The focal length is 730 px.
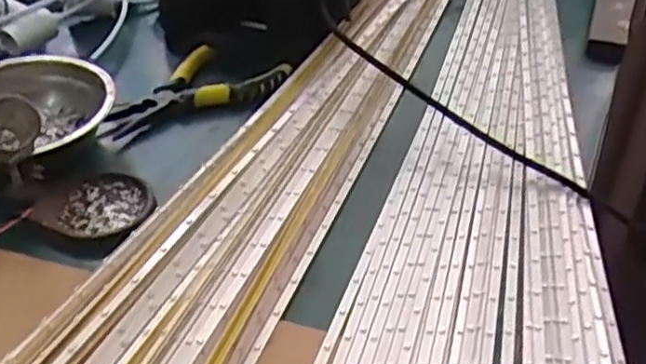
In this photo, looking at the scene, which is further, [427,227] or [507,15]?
[507,15]

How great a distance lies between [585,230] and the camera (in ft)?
1.43

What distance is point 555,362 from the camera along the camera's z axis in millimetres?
366

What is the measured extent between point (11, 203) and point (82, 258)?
0.205 ft

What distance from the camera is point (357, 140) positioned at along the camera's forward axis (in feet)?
1.65

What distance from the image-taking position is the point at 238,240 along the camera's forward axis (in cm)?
41.5

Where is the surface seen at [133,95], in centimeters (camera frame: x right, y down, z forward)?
(-17.0, -7.8, 64.5)

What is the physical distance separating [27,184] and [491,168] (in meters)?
0.30

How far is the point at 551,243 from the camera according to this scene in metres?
0.43

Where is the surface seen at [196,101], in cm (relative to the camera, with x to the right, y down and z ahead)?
(-9.5, -6.1, 54.3)

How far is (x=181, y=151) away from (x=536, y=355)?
0.28m

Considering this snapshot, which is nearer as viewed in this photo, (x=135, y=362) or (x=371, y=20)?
(x=135, y=362)

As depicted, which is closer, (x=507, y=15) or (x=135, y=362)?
(x=135, y=362)

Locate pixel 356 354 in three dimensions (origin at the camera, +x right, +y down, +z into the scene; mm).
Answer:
(17, 86, 372)

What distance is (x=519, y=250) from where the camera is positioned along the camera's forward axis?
424 millimetres

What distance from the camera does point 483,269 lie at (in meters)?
0.41

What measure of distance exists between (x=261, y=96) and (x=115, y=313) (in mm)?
230

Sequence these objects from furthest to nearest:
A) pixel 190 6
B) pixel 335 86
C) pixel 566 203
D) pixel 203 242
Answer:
pixel 190 6
pixel 335 86
pixel 566 203
pixel 203 242

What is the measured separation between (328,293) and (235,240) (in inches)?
2.36

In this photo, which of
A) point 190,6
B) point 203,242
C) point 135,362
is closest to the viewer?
point 135,362

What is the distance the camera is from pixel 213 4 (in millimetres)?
619

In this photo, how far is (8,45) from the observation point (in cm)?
57.7

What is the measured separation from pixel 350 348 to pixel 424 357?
37 mm
